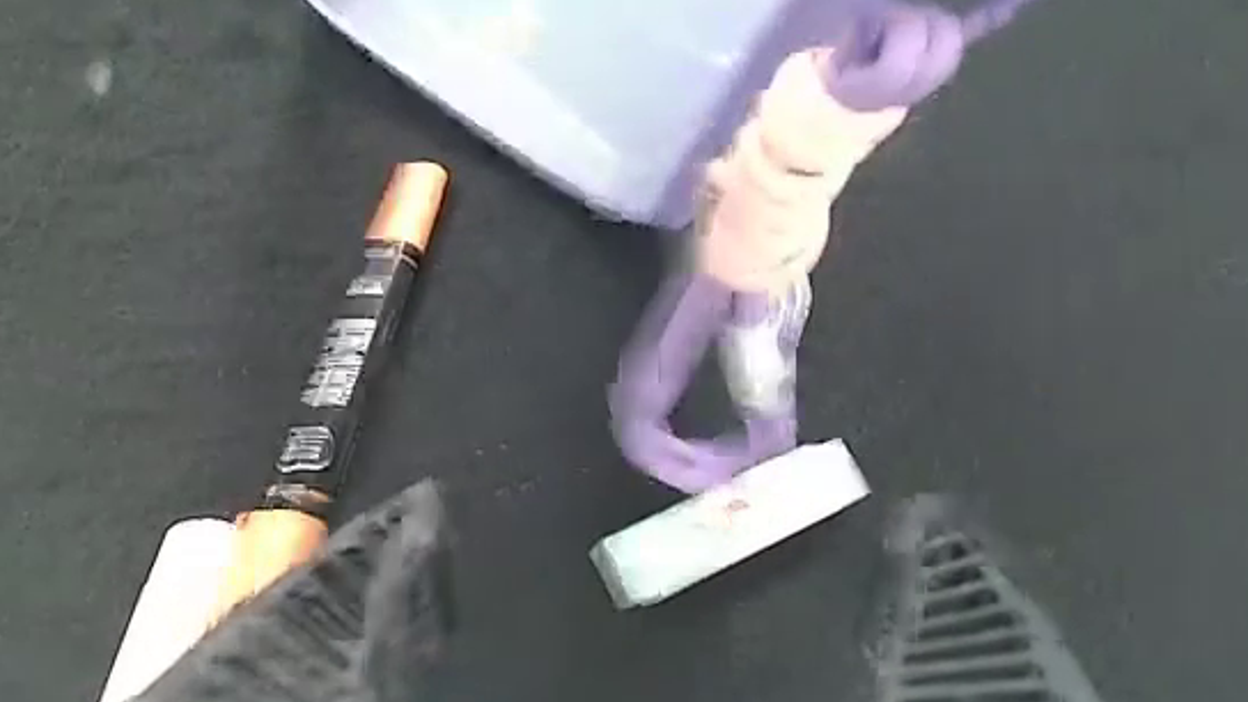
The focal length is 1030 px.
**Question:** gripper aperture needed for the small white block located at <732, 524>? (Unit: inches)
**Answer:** About 0.7 inches

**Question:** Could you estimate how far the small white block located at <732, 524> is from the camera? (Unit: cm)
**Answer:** About 23.7 centimeters

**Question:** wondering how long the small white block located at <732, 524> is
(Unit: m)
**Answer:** About 0.068 meters

